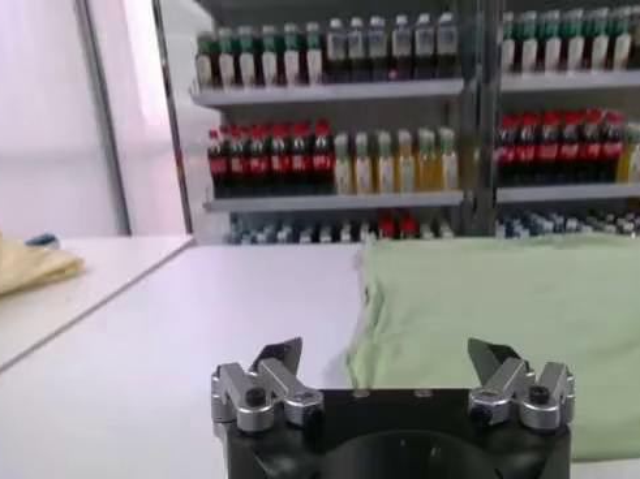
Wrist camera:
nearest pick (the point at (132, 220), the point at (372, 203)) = the point at (372, 203)
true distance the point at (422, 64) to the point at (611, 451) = 1.38 meters
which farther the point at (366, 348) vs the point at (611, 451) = the point at (366, 348)
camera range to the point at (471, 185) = 1.37 meters
